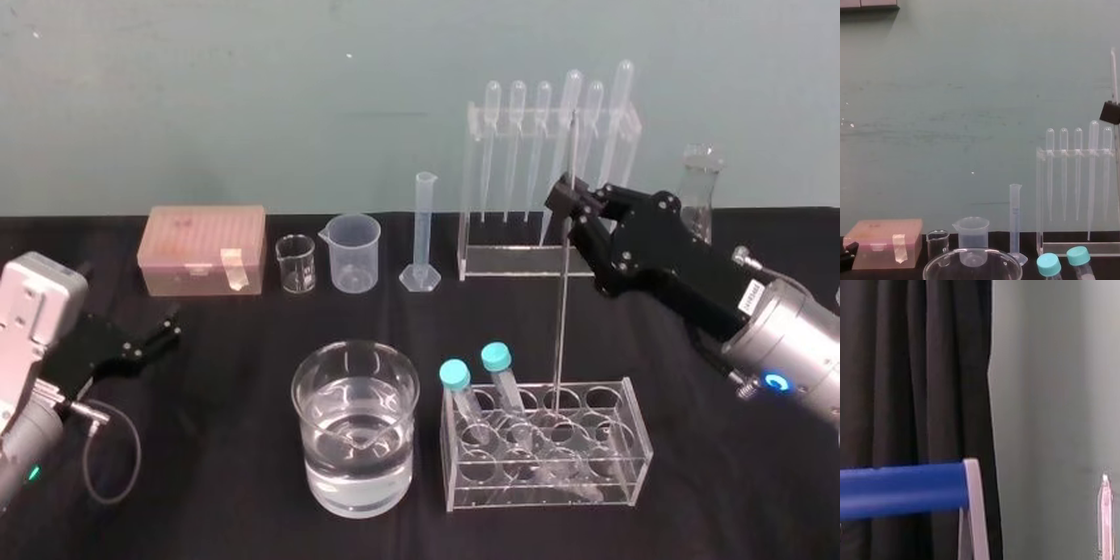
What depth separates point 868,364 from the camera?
129.9 cm

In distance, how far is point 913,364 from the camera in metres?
1.172

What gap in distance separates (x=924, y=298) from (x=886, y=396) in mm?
254

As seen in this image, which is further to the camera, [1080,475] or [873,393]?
[873,393]

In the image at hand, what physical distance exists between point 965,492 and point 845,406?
680mm

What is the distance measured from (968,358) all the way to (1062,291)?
0.333 m

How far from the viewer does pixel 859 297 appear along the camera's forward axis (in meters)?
1.310

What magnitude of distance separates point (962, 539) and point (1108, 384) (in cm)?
50.4

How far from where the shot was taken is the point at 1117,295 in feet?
3.330

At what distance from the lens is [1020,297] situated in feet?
4.679

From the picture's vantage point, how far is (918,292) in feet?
3.822

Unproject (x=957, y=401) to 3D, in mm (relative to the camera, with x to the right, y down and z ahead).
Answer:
(-45, -41, 1074)

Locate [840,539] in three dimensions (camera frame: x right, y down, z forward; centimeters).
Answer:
(-34.5, 30.4, 124.8)

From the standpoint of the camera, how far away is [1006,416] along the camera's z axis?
153.7 centimetres

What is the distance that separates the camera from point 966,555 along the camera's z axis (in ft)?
2.593

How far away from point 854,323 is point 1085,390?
0.622 metres

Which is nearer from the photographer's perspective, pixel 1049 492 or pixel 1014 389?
pixel 1049 492

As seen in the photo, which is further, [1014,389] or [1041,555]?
[1014,389]

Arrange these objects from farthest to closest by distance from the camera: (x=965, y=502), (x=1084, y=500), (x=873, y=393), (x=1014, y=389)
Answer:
(x=1014, y=389)
(x=873, y=393)
(x=1084, y=500)
(x=965, y=502)

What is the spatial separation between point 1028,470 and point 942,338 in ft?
1.716

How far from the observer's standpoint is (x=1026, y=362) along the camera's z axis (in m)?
1.408

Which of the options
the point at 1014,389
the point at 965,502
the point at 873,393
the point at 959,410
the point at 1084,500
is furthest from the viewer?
the point at 1014,389

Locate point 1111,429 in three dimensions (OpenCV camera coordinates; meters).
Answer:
(0.301, 0.020, 1.043)
